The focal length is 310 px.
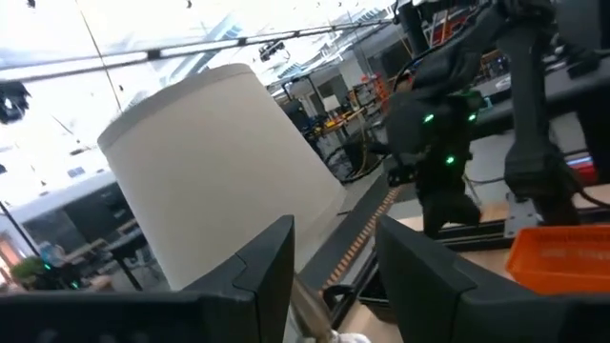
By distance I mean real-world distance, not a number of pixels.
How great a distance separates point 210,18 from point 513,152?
4937mm

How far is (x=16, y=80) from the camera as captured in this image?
3.45 m

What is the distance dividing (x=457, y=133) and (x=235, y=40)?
5.12 meters

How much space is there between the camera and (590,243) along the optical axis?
473 mm

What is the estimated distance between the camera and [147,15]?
12.812 feet

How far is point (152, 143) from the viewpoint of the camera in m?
0.30

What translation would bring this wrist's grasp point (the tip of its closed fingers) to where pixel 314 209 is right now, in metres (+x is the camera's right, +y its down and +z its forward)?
(-0.003, 0.018, 0.225)

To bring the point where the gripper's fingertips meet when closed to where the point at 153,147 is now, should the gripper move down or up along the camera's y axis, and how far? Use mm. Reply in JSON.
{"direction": "up", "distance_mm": 46}

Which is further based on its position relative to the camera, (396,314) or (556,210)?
(556,210)

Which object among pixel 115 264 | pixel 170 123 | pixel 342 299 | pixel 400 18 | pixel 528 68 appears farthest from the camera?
pixel 115 264

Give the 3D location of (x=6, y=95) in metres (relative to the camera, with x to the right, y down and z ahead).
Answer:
(-3.407, -0.891, 3.458)

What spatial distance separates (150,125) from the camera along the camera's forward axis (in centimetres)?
29.7

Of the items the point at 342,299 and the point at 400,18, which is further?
the point at 400,18

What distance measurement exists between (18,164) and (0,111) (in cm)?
67.1

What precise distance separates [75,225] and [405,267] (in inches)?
168.52

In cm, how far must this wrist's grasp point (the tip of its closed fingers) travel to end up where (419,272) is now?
4.1

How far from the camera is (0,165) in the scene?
12.080 ft

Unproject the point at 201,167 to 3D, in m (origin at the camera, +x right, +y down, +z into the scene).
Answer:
(-0.103, -0.007, 0.299)

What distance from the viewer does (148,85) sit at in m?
4.49

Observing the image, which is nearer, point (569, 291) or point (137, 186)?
point (137, 186)

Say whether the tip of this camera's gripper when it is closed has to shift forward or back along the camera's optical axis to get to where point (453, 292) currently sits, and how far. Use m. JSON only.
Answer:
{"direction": "back", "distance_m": 0.050}

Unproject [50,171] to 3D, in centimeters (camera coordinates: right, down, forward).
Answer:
(-337.2, -4.6, 399.4)

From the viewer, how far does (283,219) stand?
102 millimetres

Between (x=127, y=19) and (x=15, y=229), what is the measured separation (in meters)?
2.69

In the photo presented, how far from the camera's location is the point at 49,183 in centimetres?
397.3

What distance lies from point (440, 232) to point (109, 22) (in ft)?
14.60

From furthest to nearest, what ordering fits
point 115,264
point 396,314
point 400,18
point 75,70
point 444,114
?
point 75,70 → point 115,264 → point 400,18 → point 444,114 → point 396,314
